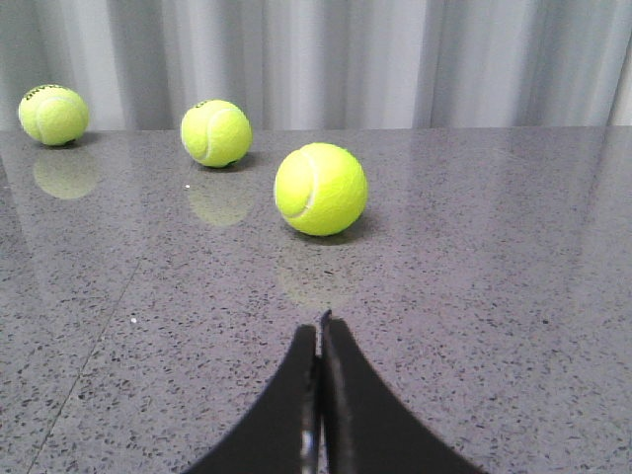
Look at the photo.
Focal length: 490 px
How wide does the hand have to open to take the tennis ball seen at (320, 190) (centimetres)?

6.7

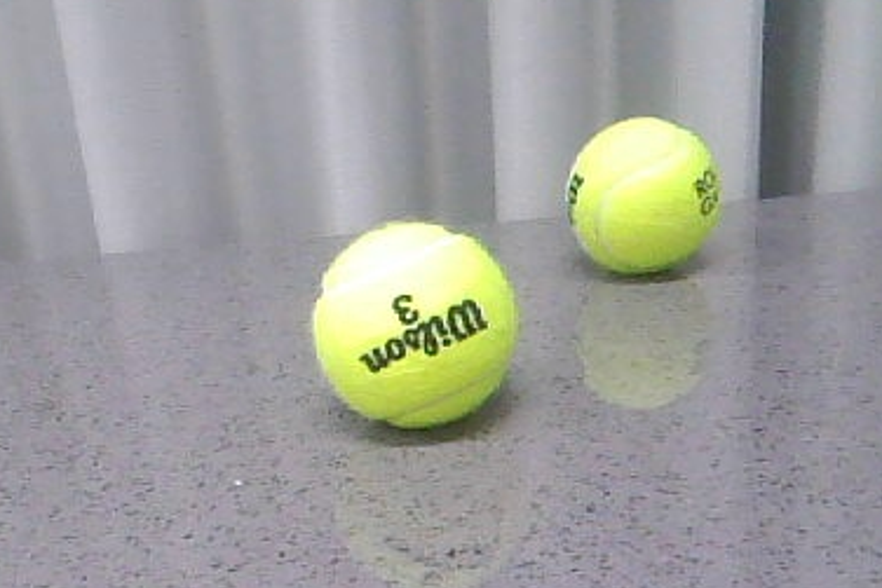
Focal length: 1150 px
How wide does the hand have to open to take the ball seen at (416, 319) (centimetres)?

6.8

